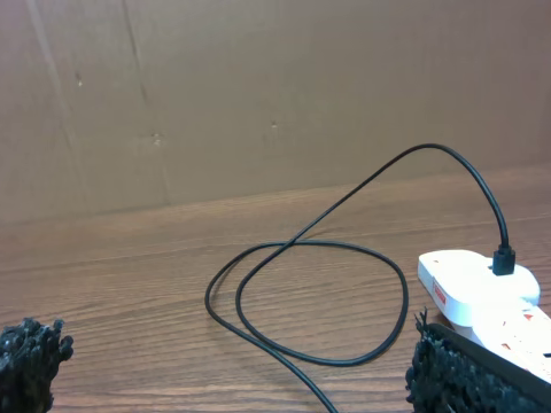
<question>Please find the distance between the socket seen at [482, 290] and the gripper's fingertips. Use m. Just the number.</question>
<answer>0.264</answer>
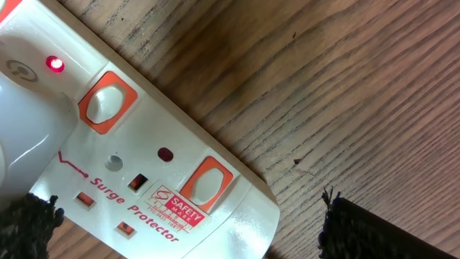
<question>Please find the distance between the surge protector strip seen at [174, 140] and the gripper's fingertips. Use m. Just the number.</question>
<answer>0.032</answer>
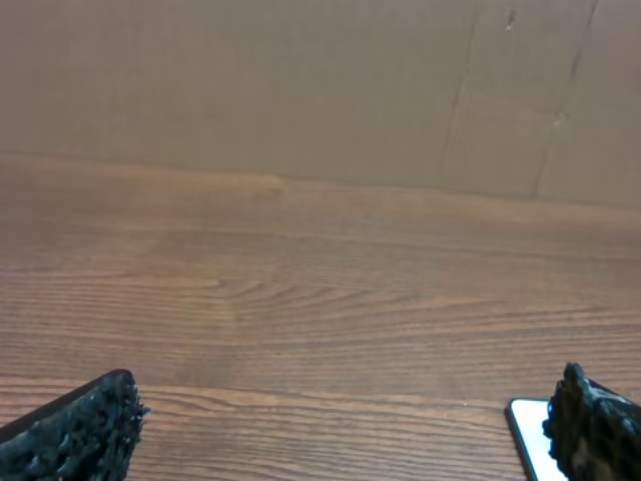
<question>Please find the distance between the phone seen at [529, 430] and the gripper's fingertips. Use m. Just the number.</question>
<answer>0.241</answer>
